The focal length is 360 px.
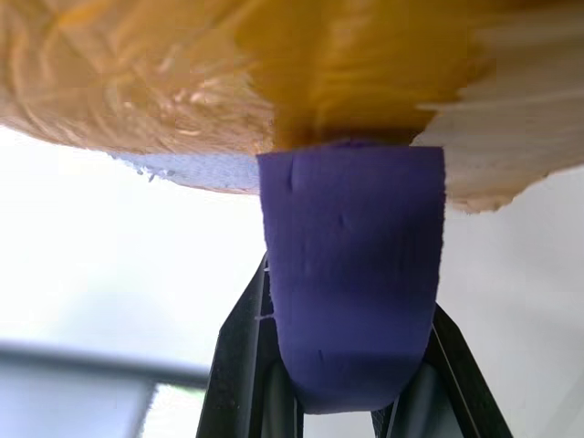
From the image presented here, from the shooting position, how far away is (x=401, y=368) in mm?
62

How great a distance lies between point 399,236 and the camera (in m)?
0.054

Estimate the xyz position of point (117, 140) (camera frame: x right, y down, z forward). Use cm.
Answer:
(-4.0, -1.8, 8.2)

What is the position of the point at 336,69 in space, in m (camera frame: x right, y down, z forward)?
(0.006, -0.020, 0.048)

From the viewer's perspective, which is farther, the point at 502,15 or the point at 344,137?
the point at 344,137

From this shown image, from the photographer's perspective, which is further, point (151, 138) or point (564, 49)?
point (151, 138)

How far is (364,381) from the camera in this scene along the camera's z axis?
6.3 cm

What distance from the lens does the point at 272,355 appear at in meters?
0.062

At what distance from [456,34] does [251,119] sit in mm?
34

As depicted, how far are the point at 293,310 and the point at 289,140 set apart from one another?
1.16 inches

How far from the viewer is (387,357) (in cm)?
6.0

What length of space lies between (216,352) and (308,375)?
0.054ft

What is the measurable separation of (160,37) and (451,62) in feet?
0.123

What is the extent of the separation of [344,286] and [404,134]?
0.028 m

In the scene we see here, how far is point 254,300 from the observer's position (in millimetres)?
70

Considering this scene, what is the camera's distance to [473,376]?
62mm

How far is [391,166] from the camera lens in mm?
51

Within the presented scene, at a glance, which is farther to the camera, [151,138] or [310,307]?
[151,138]

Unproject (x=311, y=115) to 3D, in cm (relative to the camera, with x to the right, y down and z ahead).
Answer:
(0.3, -1.7, 5.7)

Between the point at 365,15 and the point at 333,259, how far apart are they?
3.3 centimetres

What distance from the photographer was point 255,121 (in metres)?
0.063
